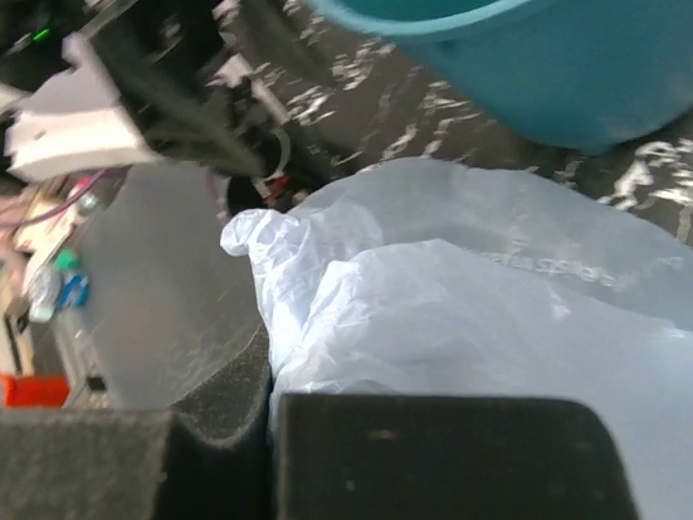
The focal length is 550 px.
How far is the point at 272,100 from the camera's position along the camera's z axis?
0.697m

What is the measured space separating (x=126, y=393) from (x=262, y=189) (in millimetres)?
388

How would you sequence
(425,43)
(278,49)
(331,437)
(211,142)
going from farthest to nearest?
(278,49), (211,142), (425,43), (331,437)

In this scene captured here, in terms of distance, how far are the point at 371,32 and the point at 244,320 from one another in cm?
47.0

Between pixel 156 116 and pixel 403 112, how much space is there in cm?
31.3

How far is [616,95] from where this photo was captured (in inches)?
12.99

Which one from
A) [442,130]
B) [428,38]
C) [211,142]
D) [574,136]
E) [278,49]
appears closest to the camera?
[428,38]

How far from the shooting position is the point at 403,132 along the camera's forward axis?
22.46 inches

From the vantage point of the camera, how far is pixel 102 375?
0.844 metres

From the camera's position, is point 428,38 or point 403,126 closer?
point 428,38

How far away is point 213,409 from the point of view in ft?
0.261

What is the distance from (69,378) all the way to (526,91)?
87.8 centimetres

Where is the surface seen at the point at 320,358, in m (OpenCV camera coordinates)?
(-0.005, 0.018, 0.103)

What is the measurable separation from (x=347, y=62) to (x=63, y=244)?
634 millimetres

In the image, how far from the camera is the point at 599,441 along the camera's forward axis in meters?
0.035

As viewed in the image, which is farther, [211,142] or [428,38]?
[211,142]

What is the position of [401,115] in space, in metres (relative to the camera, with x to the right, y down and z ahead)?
(0.058, -0.152, 0.575)

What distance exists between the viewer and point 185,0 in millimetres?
320

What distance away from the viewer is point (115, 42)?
277 millimetres

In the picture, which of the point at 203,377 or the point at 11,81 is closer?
the point at 11,81

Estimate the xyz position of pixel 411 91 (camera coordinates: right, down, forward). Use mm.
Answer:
(68, -177, 572)

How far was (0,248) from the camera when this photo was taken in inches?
38.84

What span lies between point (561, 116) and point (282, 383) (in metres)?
0.322
